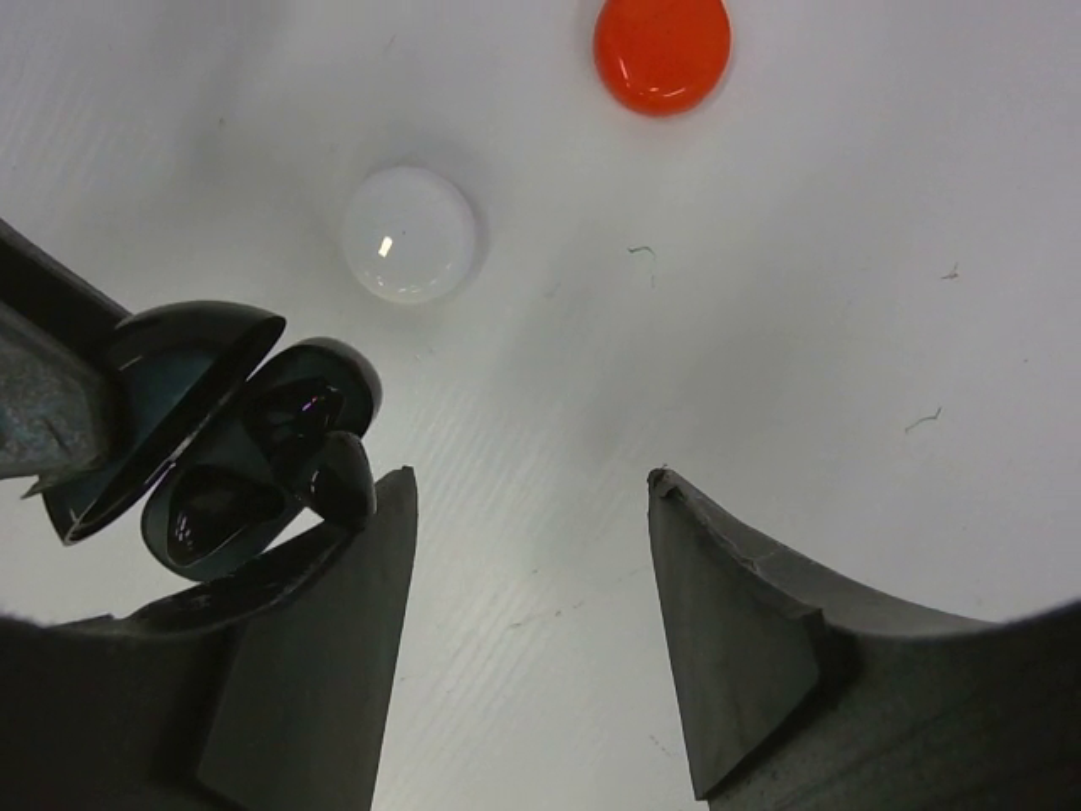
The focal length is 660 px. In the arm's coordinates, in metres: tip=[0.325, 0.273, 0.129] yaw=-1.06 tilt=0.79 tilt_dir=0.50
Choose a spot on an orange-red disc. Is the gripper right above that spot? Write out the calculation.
Orange-red disc: pixel (662, 51)
Where the gripper would land: (530, 421)
Error right in the picture ≈ 0.047 m
Error up in the picture ≈ 0.132 m
Picture right, in the arm's axes = (cos(yaw), sin(yaw)) = (cos(-1.06), sin(-1.06)) = (0.489, -0.872)
Picture up, in the arm's axes = (-sin(yaw), cos(yaw)) = (0.872, 0.489)
Move = error right × picture right + error up × picture up = 0.047 × (0.489, -0.872) + 0.132 × (0.872, 0.489) = (0.138, 0.024) m
New position = tip + move = (0.325, 0.273) + (0.138, 0.024) = (0.463, 0.297) m
Distance to move = √(0.138² + 0.024²) = 0.140 m
Lined up (within 0.02 m)? 0.140 ≥ 0.02, so no
